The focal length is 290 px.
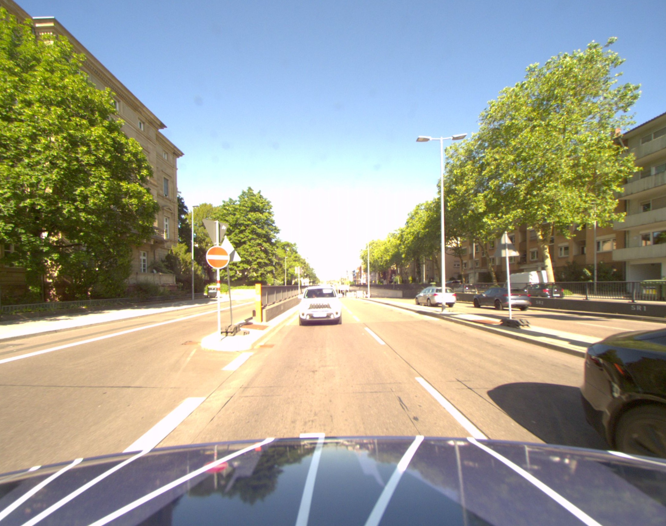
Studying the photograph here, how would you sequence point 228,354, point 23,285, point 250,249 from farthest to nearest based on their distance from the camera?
point 250,249 → point 23,285 → point 228,354

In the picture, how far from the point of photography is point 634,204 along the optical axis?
2743 centimetres

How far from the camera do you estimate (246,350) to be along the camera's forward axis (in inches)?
289

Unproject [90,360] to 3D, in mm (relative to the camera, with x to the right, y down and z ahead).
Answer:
(-5682, 2265, 6356)

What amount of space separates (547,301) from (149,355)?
22.0m

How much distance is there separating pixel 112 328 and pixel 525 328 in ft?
48.0

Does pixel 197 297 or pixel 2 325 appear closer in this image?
pixel 2 325

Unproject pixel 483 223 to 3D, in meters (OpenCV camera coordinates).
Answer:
(14.23, -3.65, 28.80)

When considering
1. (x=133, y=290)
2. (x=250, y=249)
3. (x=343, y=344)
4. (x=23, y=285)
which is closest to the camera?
(x=343, y=344)

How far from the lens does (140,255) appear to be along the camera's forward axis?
2386 cm

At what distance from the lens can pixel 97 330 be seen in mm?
10428

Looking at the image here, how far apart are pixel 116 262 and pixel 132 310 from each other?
321 cm

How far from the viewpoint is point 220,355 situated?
6.94m

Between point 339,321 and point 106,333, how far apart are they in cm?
880

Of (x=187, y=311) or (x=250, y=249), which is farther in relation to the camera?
(x=250, y=249)

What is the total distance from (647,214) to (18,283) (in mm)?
43744

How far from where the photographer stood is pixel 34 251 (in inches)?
447

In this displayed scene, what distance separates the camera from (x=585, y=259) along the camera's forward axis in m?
32.1

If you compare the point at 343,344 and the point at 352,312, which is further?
the point at 352,312

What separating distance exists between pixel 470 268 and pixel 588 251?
21.4m

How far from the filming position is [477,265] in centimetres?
5459

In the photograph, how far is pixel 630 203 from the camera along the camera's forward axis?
27737mm

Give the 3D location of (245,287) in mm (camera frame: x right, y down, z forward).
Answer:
(-11661, 3295, 37941)
